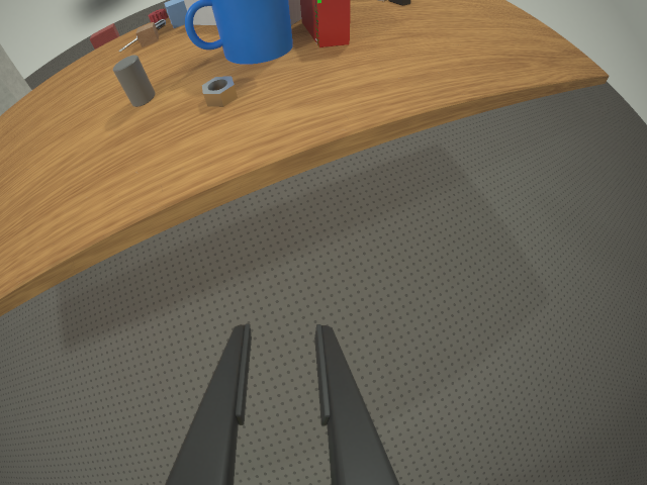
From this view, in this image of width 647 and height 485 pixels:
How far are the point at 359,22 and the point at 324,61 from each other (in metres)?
0.144

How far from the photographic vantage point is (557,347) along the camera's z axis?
36.72 inches

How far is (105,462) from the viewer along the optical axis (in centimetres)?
68.8

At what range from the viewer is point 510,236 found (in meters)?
1.154

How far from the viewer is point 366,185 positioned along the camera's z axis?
1.251 meters

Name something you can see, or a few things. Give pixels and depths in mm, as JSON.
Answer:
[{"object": "cylinder", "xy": [134, 81], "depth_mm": 241}, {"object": "screwdriver", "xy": [159, 26], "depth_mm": 381}, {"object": "box", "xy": [327, 21], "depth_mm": 283}, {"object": "mug", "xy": [247, 28], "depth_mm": 255}, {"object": "nut", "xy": [220, 95], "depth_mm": 247}]

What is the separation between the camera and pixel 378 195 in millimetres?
1228

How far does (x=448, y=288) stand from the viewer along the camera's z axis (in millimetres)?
1051

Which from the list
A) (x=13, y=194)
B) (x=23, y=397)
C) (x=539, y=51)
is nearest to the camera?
(x=13, y=194)

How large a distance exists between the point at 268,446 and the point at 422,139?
4.862ft

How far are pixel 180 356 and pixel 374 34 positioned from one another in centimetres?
107.8

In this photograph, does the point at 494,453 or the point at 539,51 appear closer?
the point at 539,51

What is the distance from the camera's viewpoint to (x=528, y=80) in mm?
313

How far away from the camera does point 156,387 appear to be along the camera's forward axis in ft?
2.810

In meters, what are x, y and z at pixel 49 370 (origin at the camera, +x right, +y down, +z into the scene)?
(-1.206, 0.589, 0.818)

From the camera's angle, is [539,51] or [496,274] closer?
[539,51]

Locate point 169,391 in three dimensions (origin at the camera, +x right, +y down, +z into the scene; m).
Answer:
(-0.533, 0.537, 0.855)

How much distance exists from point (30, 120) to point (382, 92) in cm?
55.9
